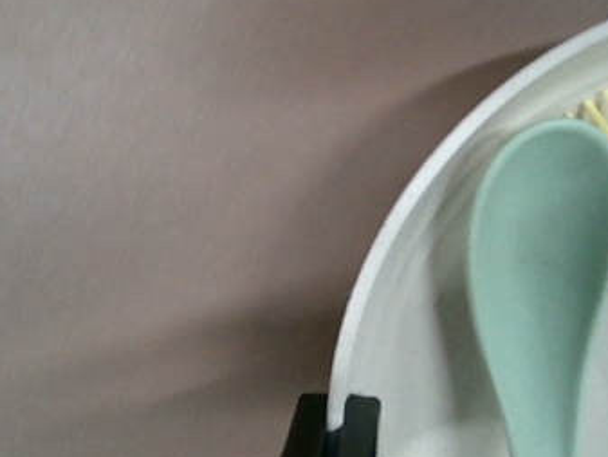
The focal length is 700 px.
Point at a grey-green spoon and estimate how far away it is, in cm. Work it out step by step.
Position in the image: (545, 241)
Endpoints: (508, 443), (566, 119)
Size in pixels = sqrt((566 - 508)**2 + (443 - 119)**2) = 329 px
Real size ~ 8.1 cm
Depth = focal length * real size / size in pixels = 700 * 8.1 / 329 = 17.2 cm
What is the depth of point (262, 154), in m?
0.174
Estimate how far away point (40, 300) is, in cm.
17.7
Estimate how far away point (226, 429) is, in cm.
18.8
